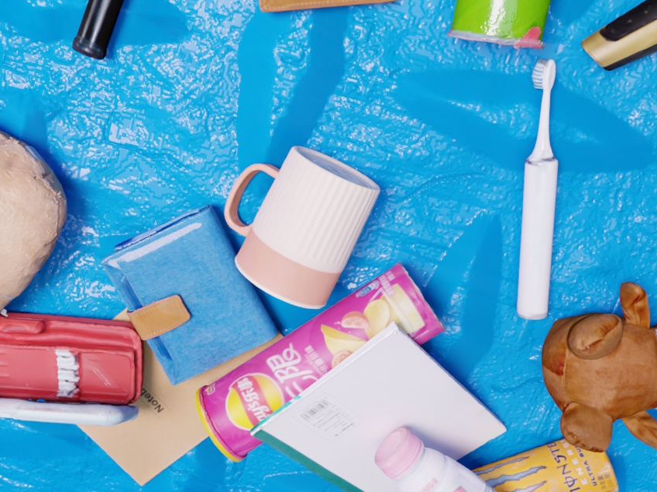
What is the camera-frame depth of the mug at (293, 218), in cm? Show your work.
Opposite edges: (326, 154), (262, 290)
True size across the line of sight ≈ 12.2 cm
Apparent size = √((326 - 262)² + (290 - 154)²) = 150 px
Focal length ≈ 720 px
Depth = focal length · true size / apparent size = 720 · 12.2 / 150 = 58.6 cm
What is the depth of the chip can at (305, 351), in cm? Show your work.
Opposite edges: (207, 433), (421, 296)
True size across the line of sight ≈ 21.7 cm
Apparent size = √((421 - 207)² + (433 - 296)²) = 254 px
Depth = focal length · true size / apparent size = 720 · 21.7 / 254 = 61.5 cm
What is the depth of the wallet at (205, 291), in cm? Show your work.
Opposite edges: (154, 228), (224, 362)
True size across the line of sight ≈ 12.9 cm
Apparent size = √((224 - 154)² + (362 - 228)²) = 151 px
Depth = focal length · true size / apparent size = 720 · 12.9 / 151 = 61.5 cm
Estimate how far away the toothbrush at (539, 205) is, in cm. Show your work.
Opposite edges: (547, 59), (532, 320)
True size across the line of sight ≈ 21.8 cm
Apparent size = √((547 - 532)² + (320 - 59)²) = 261 px
Depth = focal length · true size / apparent size = 720 · 21.8 / 261 = 60.1 cm
